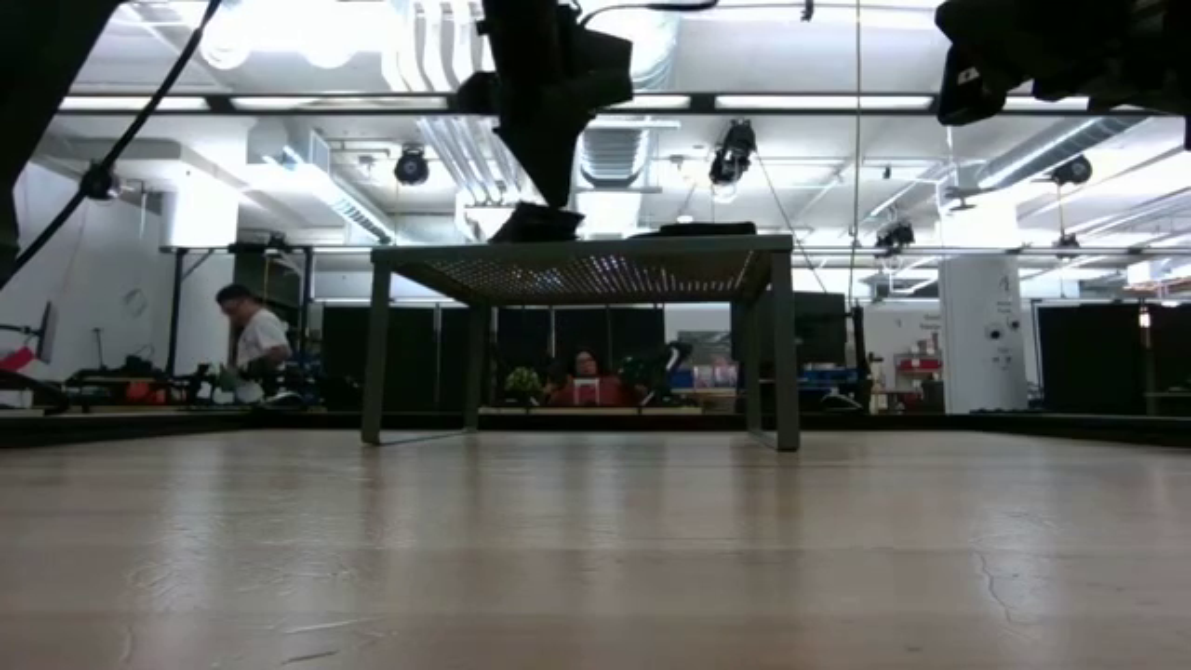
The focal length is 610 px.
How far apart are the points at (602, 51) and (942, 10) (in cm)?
23.1
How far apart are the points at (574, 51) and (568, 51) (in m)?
0.004
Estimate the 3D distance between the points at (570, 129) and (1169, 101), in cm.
39.5
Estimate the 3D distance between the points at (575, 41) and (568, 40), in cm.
0.6
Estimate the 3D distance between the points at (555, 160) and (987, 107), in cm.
31.7
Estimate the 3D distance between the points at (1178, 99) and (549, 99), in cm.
40.0
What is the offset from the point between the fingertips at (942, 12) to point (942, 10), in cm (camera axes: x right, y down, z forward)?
-0.1, 0.0, -0.2
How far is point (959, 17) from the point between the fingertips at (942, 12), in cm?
1.1
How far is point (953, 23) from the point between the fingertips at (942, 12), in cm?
1.1
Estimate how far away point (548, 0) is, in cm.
43.5
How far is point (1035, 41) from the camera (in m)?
0.355
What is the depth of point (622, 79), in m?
0.409
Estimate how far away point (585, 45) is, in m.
0.459
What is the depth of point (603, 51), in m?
0.472
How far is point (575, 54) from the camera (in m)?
0.455
